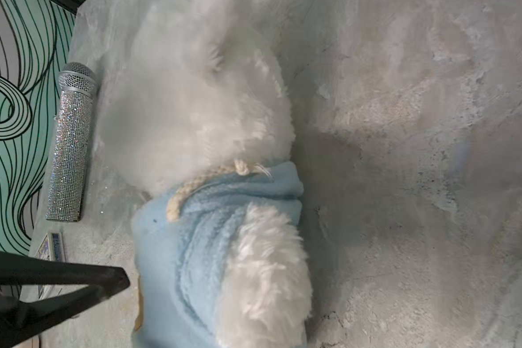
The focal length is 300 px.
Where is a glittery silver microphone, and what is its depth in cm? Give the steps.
Position in the image: (78, 86)
Edges: (64, 221), (79, 63)
Span in the image = sqrt((79 - 64)^2 + (221 - 63)^2) = 159 px
Real span ≈ 22.7 cm
Depth = focal length * real span / span in the image = 300 * 22.7 / 159 = 42.8 cm
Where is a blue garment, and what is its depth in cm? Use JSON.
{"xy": [181, 250], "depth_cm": 12.6}
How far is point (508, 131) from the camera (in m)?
0.15
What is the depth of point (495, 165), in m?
0.15
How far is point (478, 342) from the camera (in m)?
0.15
